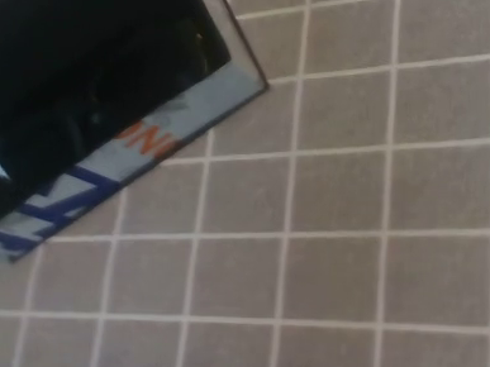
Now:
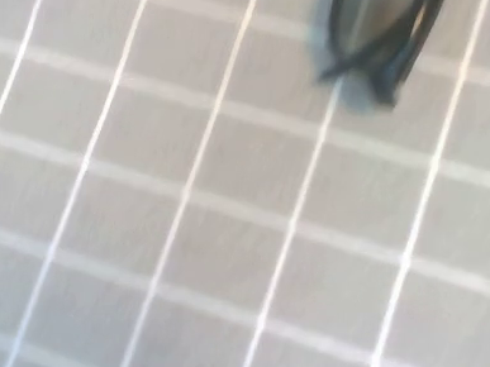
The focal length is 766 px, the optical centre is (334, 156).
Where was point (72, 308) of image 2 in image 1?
out of view
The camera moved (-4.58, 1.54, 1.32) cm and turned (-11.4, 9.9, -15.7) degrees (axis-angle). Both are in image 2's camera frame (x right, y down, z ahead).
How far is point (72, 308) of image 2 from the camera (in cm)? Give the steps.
Same point in image 1: out of view, so can't triangulate
Depth: about 33.1 cm
